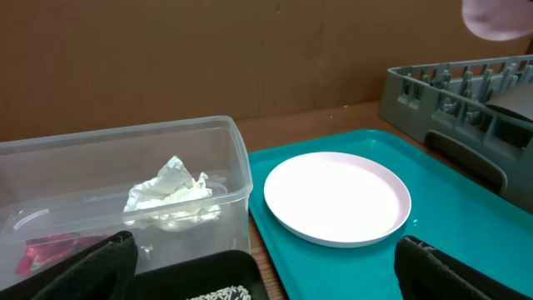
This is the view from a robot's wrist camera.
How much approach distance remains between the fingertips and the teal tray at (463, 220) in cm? 18.5
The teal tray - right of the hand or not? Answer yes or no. yes
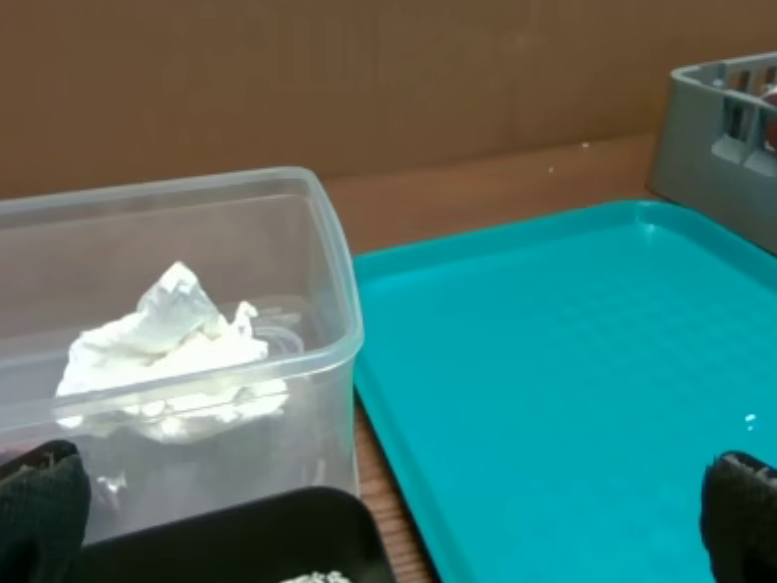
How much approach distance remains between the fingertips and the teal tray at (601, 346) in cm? 24.8
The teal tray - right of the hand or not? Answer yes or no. yes
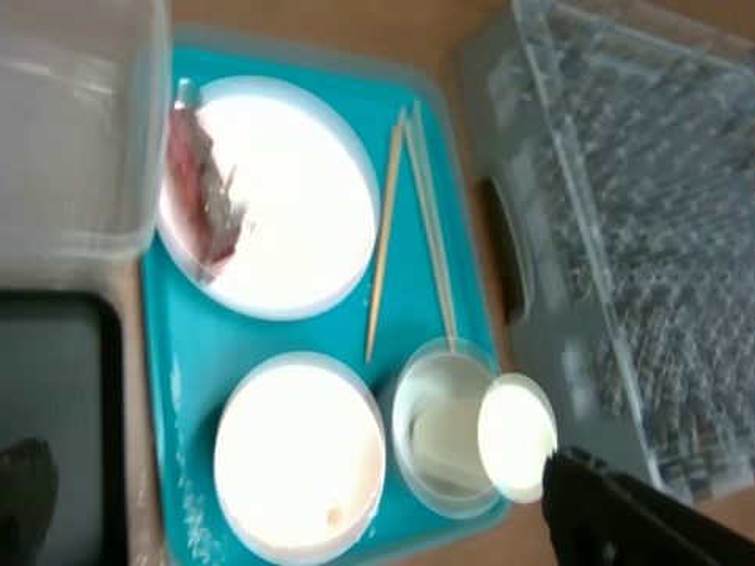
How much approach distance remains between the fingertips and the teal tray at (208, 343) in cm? 23.9
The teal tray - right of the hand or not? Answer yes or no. no
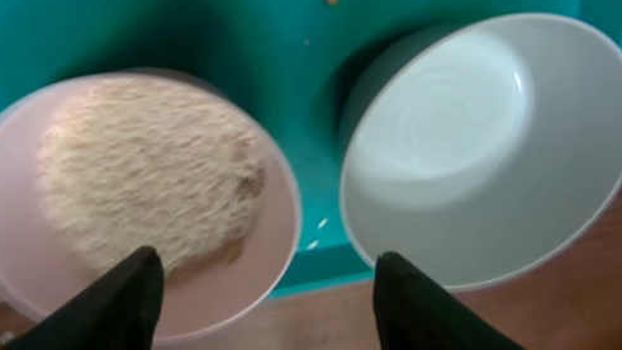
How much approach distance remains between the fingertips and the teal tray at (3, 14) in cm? 9.5
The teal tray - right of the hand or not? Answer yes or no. no
